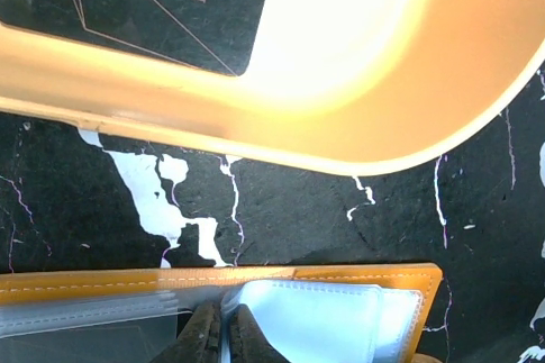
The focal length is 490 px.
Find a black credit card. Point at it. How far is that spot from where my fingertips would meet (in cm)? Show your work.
Where the fingertips would meet: pixel (223, 313), depth ≈ 14.9 cm
Black credit card: pixel (185, 23), depth ≈ 10.5 cm
Forward = object depth − fingertip depth = 10.5 − 14.9 = -4.4 cm
Right of the fingertips ≈ -0.8 cm
Down from the fingertips ≈ -6.8 cm
Distance = √(forward² + right² + down²) = √((-4.4)² + (-0.8)² + (-6.8)²) = 8.1 cm
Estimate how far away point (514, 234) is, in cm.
17.7
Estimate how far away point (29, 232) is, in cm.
12.3
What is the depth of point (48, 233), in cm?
12.4
